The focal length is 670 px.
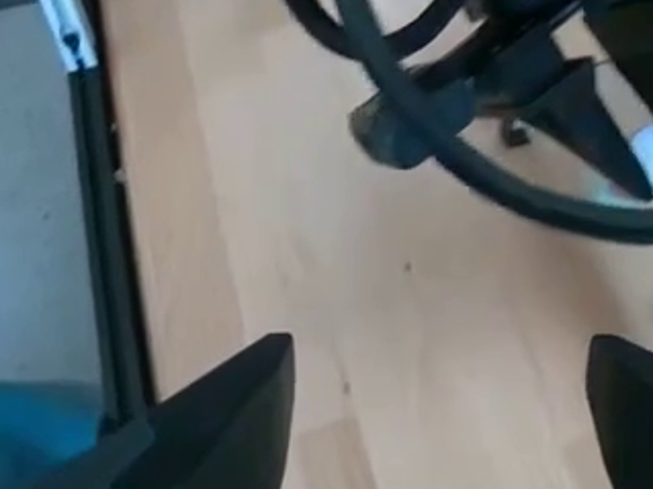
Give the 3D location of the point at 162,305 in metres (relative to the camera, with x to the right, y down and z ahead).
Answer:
(-0.090, 0.034, 0.379)

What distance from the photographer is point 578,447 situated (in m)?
0.32

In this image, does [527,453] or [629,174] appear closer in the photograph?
[629,174]

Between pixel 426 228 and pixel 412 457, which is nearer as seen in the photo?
pixel 412 457

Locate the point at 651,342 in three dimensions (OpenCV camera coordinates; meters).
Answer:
(0.172, 0.052, 0.336)

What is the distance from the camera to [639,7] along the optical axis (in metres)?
0.24

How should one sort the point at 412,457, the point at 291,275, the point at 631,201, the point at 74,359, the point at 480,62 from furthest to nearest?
the point at 74,359 > the point at 291,275 > the point at 412,457 > the point at 631,201 > the point at 480,62

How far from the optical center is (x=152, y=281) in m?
0.39

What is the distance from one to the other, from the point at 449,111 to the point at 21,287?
3.840ft

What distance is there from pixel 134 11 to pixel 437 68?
12.40 inches

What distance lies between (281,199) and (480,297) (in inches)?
5.08

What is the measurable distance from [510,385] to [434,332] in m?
0.05

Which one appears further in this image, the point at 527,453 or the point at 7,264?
the point at 7,264

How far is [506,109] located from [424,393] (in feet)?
0.54

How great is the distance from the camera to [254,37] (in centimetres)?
45.0

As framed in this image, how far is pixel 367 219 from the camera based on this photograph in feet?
1.26

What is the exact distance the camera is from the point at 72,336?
1.17 metres

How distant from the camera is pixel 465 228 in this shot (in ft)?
1.24

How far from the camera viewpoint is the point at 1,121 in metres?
1.38

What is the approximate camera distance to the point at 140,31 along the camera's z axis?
1.516 feet

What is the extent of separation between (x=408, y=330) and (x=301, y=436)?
7.8 cm

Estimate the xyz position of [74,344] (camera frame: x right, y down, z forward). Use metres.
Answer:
(-0.423, 0.171, 1.166)

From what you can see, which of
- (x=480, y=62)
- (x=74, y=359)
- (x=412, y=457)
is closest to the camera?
(x=480, y=62)
